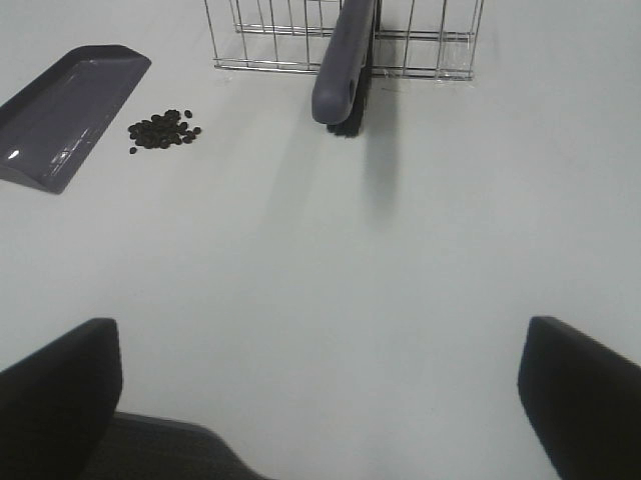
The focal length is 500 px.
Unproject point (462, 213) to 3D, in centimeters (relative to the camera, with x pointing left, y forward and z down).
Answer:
(-12.3, 43.7, -0.8)

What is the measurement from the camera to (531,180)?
1.503 ft

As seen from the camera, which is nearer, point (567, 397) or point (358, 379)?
point (567, 397)

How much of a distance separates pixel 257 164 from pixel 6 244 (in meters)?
0.23

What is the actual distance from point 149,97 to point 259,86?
0.12 metres

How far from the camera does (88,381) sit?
10.3cm

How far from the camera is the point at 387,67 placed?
579 mm

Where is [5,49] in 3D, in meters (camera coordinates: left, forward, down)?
(0.388, 0.622, -0.214)

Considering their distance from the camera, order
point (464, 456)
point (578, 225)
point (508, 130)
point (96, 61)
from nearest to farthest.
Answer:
1. point (464, 456)
2. point (578, 225)
3. point (508, 130)
4. point (96, 61)

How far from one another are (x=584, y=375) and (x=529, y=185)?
0.39m

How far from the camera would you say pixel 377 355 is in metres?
0.36

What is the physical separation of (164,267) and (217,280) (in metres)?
0.05

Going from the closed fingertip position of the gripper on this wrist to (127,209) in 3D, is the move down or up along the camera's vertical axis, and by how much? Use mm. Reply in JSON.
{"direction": "up", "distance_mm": 43}

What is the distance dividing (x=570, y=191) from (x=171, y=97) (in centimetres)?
41.4

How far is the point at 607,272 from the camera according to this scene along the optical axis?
15.52 inches

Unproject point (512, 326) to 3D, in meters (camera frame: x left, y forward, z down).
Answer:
(-0.140, 0.368, 0.076)

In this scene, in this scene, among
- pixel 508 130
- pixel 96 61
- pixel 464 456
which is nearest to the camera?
pixel 464 456

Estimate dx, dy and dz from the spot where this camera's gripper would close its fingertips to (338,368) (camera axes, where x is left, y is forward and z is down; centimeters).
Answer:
(-1.2, 23.3, 7.1)

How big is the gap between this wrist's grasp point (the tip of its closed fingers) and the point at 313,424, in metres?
0.23

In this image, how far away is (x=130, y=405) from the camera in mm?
343

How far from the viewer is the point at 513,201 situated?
0.44 meters

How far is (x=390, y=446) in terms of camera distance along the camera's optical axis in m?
0.32

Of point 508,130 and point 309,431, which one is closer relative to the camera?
point 309,431

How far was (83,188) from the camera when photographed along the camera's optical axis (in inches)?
18.54

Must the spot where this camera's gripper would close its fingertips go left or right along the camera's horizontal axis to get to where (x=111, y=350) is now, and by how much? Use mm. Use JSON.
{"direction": "left", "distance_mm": 47}

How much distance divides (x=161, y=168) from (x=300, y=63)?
0.21 m

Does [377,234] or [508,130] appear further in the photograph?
[508,130]
